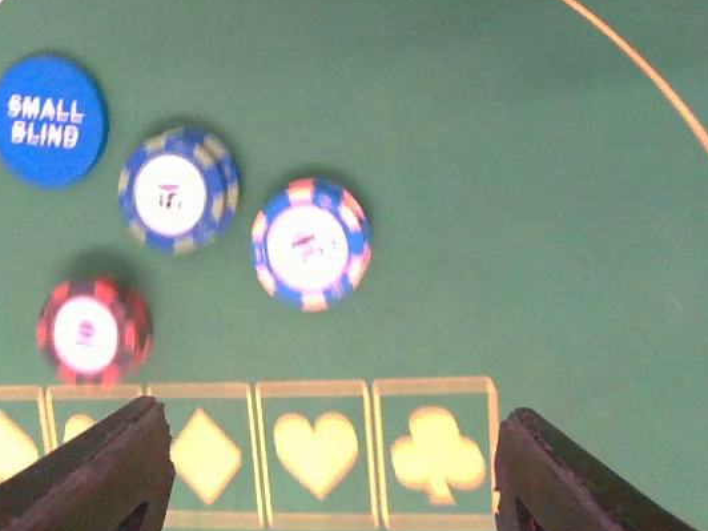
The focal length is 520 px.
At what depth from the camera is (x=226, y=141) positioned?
184mm

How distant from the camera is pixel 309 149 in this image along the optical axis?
18.2 cm

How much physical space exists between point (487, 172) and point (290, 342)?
3.65 inches

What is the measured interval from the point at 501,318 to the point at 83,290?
0.493 ft

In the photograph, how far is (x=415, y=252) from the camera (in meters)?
0.183

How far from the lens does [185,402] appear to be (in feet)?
0.664

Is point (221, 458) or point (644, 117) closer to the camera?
point (644, 117)

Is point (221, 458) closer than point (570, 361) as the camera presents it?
No

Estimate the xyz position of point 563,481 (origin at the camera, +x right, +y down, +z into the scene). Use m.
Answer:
(0.027, 0.028, 0.070)

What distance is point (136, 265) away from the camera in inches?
7.70

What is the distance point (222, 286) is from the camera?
19.3cm

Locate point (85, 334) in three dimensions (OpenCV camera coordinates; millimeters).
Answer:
(-99, 26, 188)

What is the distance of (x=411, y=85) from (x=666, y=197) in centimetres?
9.1

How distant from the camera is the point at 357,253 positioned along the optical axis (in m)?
0.176

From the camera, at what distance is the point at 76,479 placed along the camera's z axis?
0.064 m

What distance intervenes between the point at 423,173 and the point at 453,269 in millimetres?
35

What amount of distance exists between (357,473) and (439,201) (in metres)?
0.106

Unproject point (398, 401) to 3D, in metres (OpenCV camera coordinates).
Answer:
(0.016, 0.049, 0.193)

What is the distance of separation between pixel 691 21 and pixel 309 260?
14.3 centimetres

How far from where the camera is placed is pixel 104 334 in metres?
0.187
